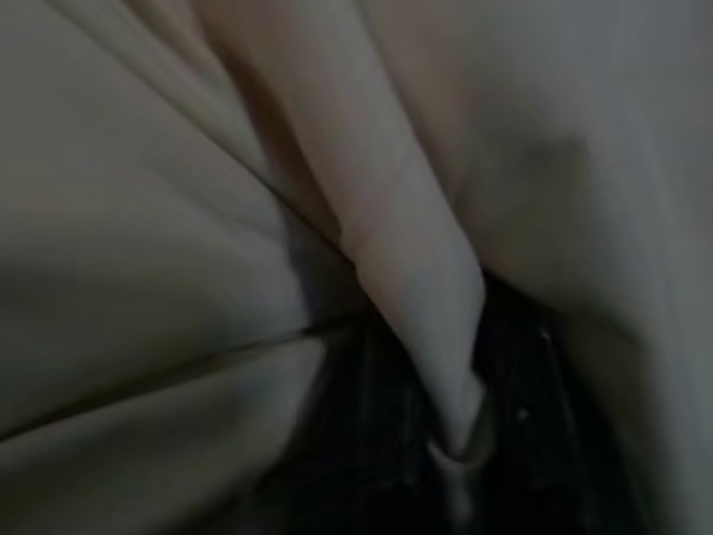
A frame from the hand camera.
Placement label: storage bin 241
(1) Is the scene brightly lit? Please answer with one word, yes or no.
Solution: No
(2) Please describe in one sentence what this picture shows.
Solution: The picture shows a dim, blurry close-up of pale, folded material that resembles cloth, with a dark area beneath it.
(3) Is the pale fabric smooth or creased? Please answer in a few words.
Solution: Creased, with folds.
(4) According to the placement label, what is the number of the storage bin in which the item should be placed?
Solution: The item should be placed in storage bin 241.
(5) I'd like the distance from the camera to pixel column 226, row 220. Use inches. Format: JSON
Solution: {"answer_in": 3.1}
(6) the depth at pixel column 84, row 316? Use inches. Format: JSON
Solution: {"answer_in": 3.0}
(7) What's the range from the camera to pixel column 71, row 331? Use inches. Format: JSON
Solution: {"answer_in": 3.0}
